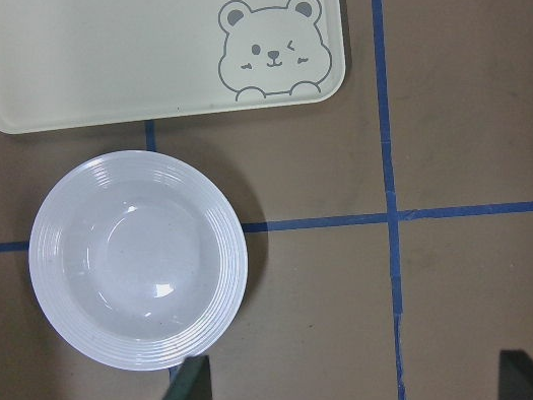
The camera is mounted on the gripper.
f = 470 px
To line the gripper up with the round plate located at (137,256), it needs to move 20.2 centimetres to the left.
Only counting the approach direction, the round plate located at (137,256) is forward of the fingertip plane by 33.5 centimetres.
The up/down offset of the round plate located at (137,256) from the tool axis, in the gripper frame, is 4.7 centimetres down.
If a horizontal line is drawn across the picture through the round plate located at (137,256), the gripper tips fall below it.
